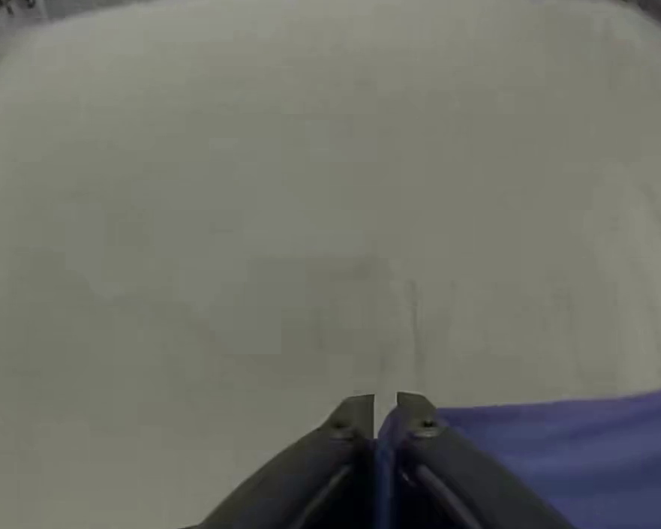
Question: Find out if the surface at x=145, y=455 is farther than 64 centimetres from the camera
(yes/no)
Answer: no

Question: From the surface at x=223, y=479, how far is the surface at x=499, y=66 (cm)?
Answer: about 67.1 centimetres

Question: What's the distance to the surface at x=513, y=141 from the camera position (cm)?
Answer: about 46.7 centimetres

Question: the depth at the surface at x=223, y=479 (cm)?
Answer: about 25.7 centimetres

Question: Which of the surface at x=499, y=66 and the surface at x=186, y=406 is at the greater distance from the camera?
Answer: the surface at x=499, y=66

